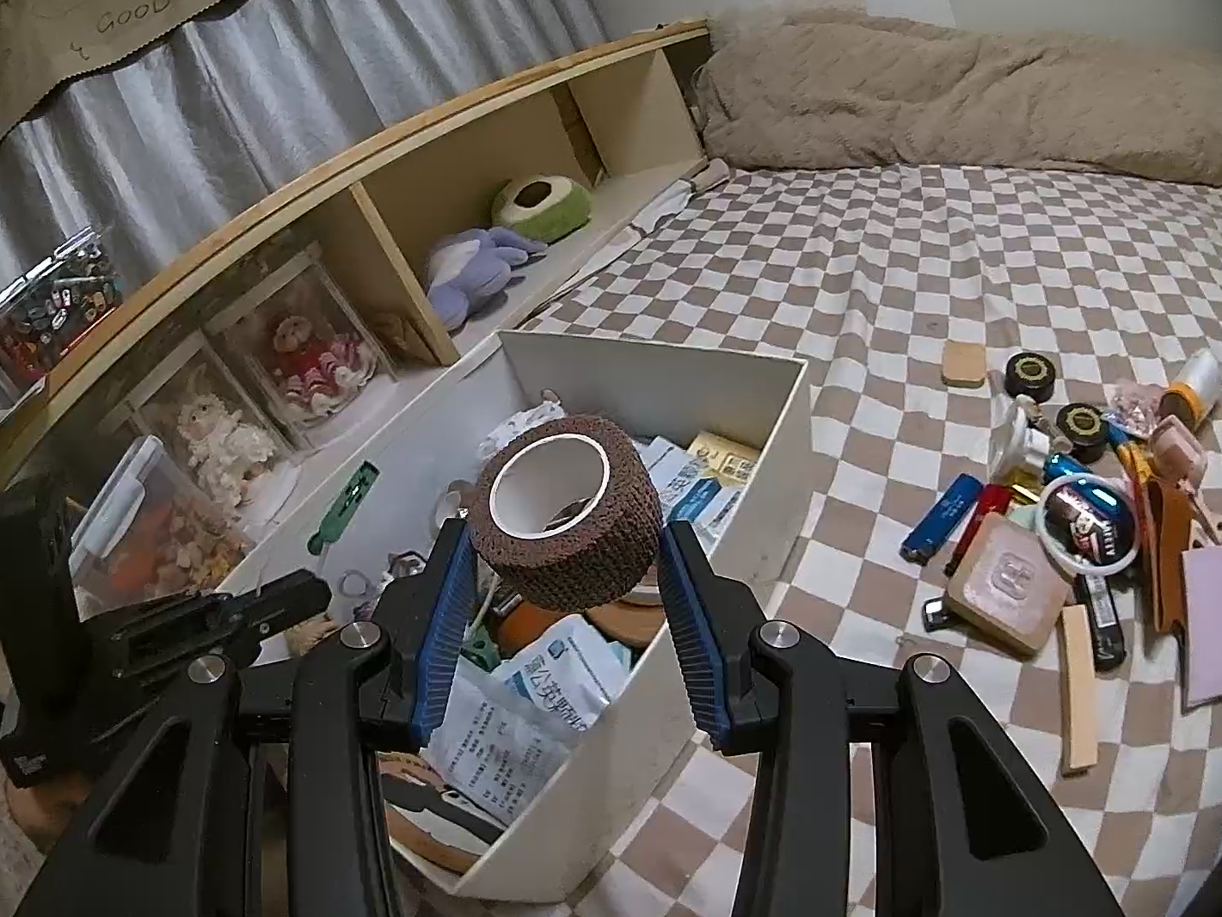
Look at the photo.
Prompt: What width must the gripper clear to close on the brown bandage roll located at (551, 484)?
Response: About 3.7 cm

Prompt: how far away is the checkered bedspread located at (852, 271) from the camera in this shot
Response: About 53.2 cm

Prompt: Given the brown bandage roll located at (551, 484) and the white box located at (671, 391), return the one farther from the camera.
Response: The white box

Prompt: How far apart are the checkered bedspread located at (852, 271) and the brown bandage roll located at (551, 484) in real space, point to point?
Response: About 54.9 cm

